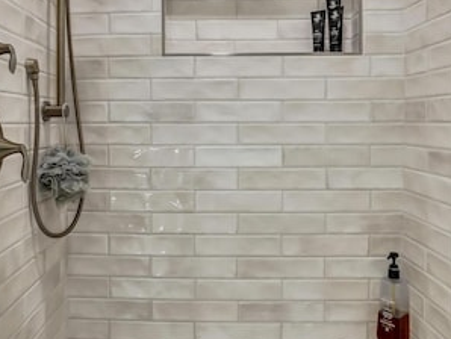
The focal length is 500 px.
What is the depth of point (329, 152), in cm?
135.7
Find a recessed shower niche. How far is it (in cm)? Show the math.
Position in the image: (259, 6)
Opposite edges: (162, 8), (360, 3)
Apparent size = √((360 − 162)² + (8 − 3)²) = 198 px
Physical size ≈ 57.0 cm
Depth = focal length × physical size ÷ apparent size = 500 × 57.0 ÷ 198 = 143.9 cm
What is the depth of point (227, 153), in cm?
136.2
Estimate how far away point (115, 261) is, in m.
1.384
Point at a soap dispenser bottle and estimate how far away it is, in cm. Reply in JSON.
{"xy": [394, 311], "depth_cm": 130.3}
